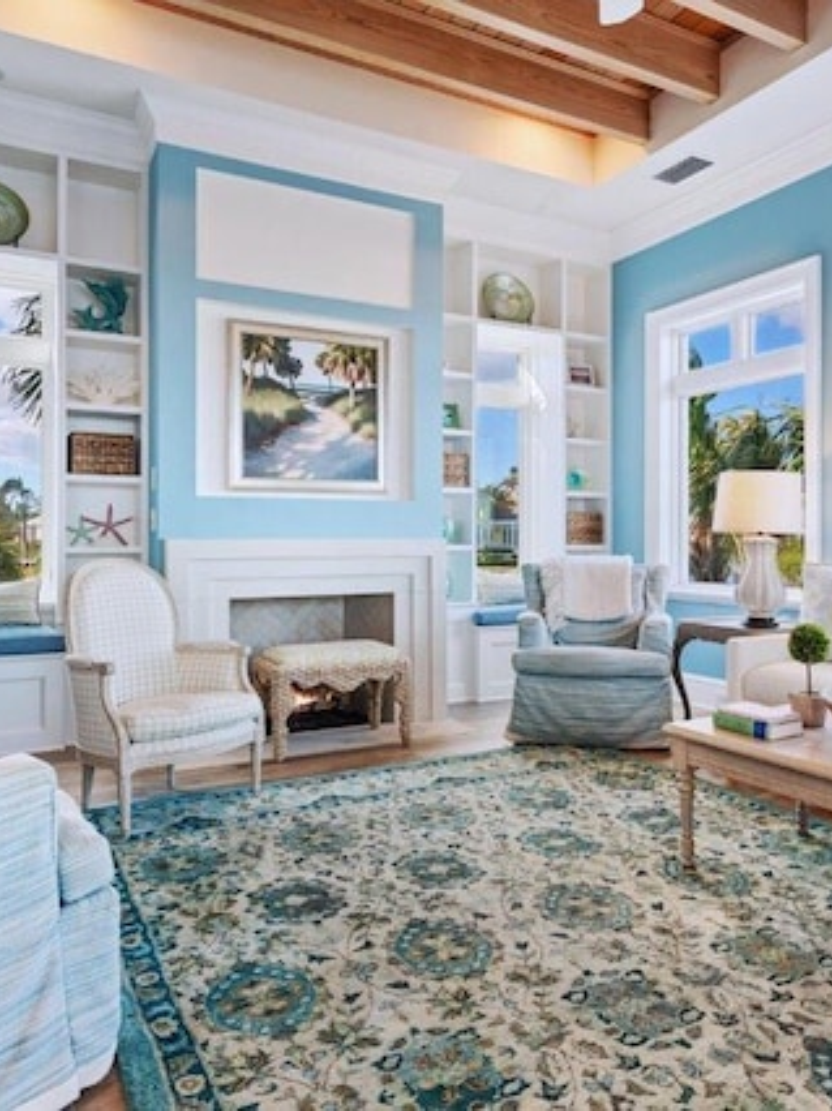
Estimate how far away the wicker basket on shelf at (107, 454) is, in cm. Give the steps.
Edge pixels: (67, 452), (140, 455)
True size ≈ 37.3 cm
Apparent size = sqrt((140 - 67)^2 + (455 - 452)^2) = 73 px
Focal length ≈ 870 px
Distance from the camera = focal length * true size / apparent size = 870 * 37.3 / 73 = 444.5 cm
